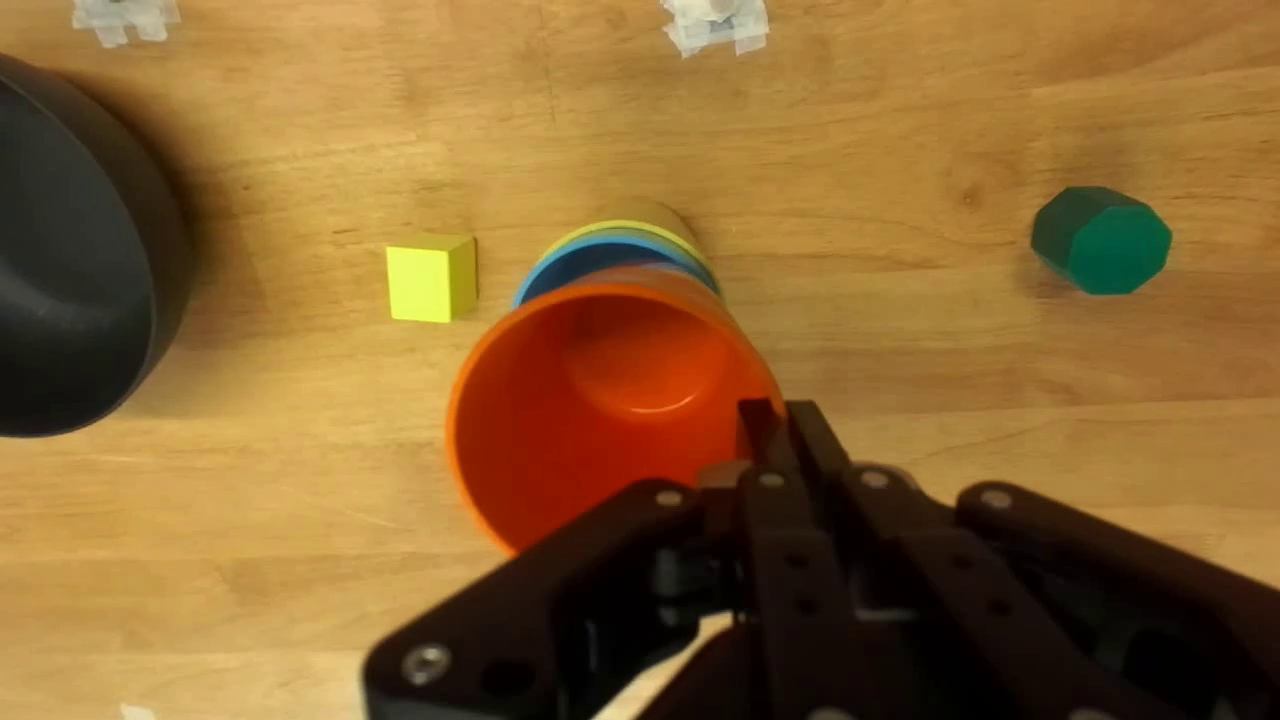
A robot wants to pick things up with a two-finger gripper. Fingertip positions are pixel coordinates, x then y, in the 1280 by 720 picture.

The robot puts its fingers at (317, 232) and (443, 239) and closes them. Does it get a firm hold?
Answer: No

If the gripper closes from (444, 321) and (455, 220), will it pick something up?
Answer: Yes

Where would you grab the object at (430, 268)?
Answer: [[385, 266], [496, 274]]

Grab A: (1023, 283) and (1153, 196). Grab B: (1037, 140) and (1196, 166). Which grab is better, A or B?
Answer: A

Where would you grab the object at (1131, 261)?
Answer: [[1037, 291], [1132, 167]]

